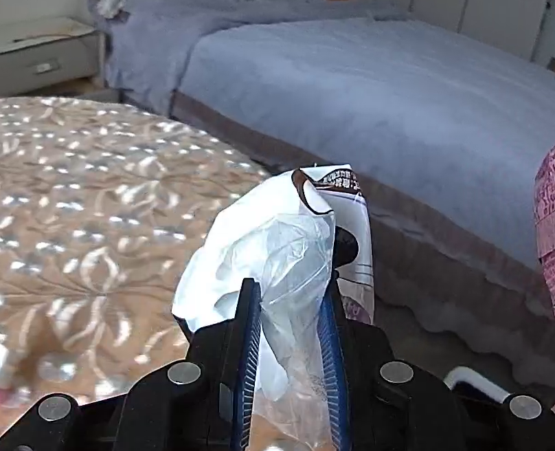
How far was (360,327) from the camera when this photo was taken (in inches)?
3.70

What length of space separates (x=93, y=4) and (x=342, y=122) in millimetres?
1054

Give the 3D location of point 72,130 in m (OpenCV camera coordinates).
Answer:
(-0.250, -0.111, 0.462)

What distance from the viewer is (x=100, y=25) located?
1280mm

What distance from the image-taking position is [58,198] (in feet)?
1.161

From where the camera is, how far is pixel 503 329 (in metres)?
0.835

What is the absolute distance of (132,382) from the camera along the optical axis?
230 millimetres

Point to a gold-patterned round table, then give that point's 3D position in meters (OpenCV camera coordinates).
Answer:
(9,201), at (-0.251, -0.018, 0.339)

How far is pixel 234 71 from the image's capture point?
103.5 centimetres

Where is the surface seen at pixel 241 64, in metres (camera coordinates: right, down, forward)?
(-0.093, -0.407, 1.024)

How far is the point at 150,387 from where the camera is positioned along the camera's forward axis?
0.234 ft

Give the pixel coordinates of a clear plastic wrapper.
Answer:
[277, 256]

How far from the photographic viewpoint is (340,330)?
9.2 centimetres

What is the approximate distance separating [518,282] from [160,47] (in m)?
1.125

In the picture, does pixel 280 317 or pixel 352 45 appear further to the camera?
pixel 352 45

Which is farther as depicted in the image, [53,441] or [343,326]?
[343,326]

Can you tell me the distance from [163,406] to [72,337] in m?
0.215

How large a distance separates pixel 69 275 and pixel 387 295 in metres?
0.859

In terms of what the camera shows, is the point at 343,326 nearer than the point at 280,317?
Yes
